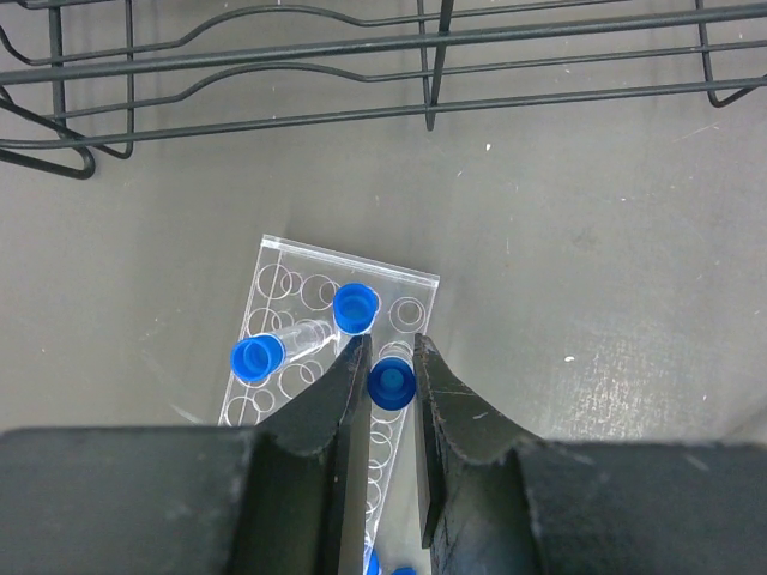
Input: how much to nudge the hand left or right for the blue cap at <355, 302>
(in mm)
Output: 11 mm left
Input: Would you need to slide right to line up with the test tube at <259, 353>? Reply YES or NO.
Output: NO
